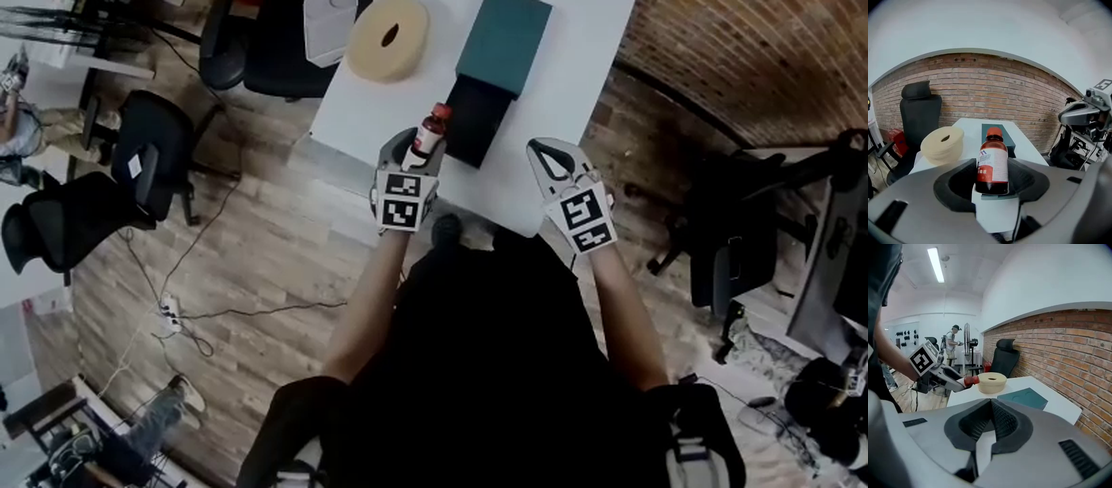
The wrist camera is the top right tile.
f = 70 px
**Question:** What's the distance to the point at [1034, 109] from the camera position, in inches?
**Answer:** It's about 34.3 inches away.

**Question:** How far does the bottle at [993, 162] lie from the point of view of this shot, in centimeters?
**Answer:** Roughly 8.5 centimeters from the viewpoint.

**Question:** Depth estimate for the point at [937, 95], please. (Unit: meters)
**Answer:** Its depth is about 0.617 meters.

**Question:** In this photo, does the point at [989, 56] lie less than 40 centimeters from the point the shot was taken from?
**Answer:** no

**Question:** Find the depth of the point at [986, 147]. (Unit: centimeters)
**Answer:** The camera is 10.0 centimeters from the point at [986, 147].

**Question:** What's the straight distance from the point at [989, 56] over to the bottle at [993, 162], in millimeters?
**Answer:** About 900 millimeters apart.

